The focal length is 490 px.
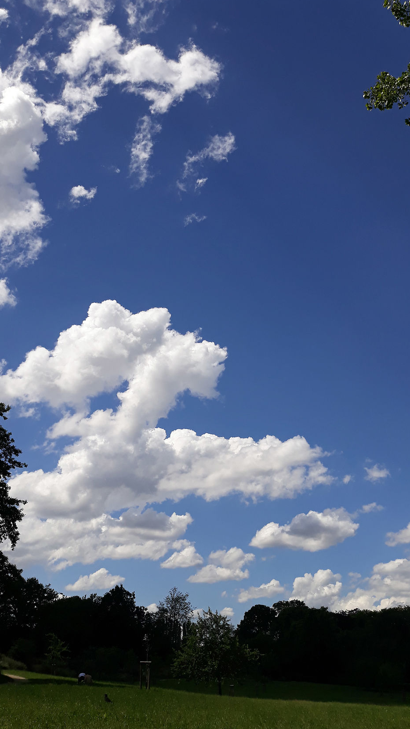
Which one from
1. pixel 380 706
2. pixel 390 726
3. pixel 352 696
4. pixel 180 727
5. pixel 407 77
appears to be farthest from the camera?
pixel 352 696

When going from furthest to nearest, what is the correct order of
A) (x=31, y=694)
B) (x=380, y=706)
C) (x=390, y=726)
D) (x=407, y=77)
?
(x=380, y=706) → (x=31, y=694) → (x=390, y=726) → (x=407, y=77)

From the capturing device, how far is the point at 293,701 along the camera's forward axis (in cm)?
4041

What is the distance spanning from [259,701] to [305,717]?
1481 centimetres

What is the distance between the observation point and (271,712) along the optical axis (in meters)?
26.4

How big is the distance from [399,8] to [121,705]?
30704 mm

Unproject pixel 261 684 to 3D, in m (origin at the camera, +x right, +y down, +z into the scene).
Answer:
(8.84, 50.48, 76.74)

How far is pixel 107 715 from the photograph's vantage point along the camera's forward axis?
20.3m

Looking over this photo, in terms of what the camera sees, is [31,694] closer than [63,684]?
Yes

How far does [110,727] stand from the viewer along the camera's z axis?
677 inches

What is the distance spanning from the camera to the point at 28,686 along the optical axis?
36788 millimetres

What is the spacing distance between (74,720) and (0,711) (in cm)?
390

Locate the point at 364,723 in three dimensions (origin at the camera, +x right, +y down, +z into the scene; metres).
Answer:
(7.43, 16.79, 22.77)

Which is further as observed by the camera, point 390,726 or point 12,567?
point 12,567

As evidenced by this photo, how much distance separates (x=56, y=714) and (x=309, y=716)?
13468mm

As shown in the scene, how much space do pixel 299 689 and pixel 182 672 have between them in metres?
32.9

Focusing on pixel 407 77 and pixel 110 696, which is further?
pixel 110 696

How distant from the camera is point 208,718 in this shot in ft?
70.9

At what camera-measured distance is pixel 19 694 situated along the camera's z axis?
2800 centimetres

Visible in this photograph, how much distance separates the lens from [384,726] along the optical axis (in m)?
21.9

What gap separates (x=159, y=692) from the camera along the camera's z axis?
38318 millimetres

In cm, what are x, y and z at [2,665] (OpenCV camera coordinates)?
(-2295, 3418, 5482)

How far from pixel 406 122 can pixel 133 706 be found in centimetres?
2776
